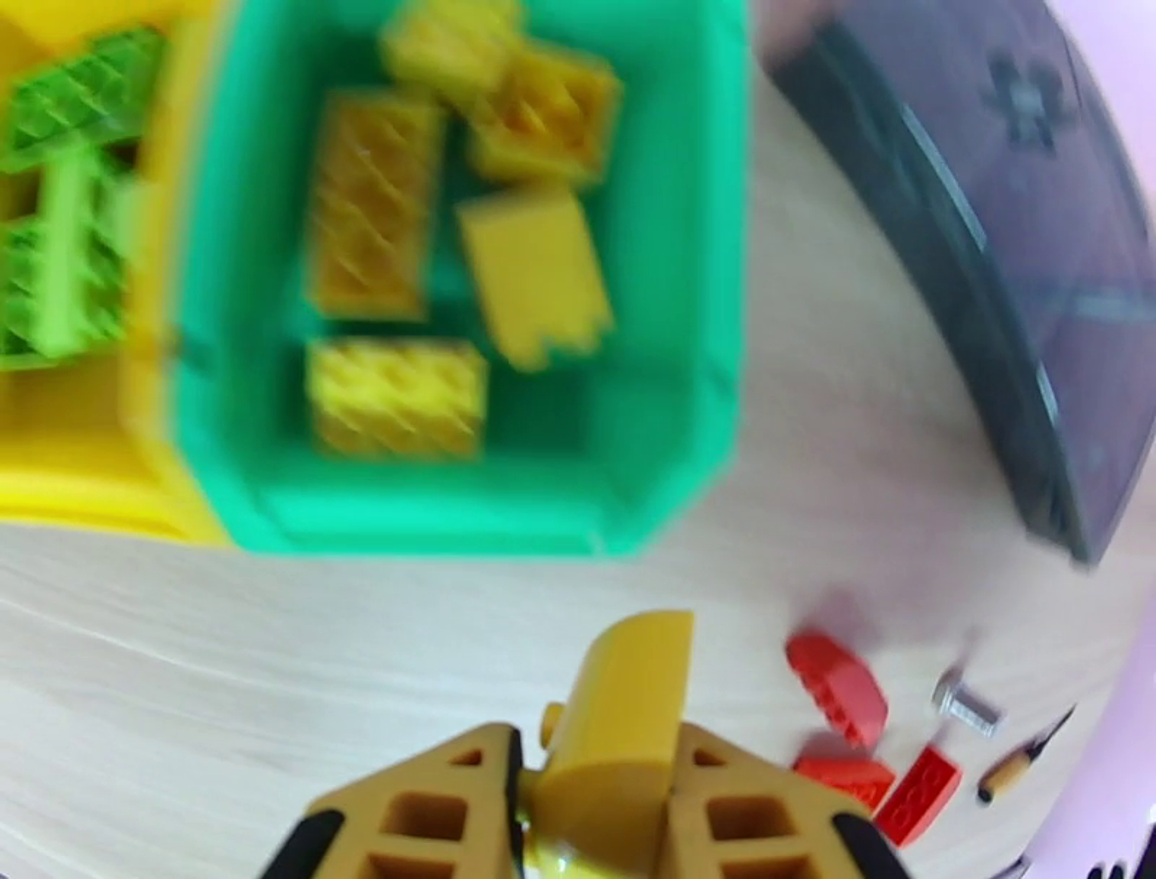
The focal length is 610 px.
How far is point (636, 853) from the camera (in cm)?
6.5
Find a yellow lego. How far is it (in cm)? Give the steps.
Position in the image: (532, 255)
Edges: (479, 292), (598, 259)
Size in pixels = √((598 − 479)² + (292 − 259)²) = 123 px
Physical size ≈ 3.3 cm
Distance = focal length × physical size / size in pixels = 610 × 3.3 / 123 = 16.4 cm
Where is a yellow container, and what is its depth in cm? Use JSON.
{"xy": [90, 459], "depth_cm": 13.3}
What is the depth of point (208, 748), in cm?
18.8
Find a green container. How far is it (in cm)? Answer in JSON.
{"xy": [600, 447], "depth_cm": 18.7}
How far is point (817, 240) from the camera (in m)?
0.213
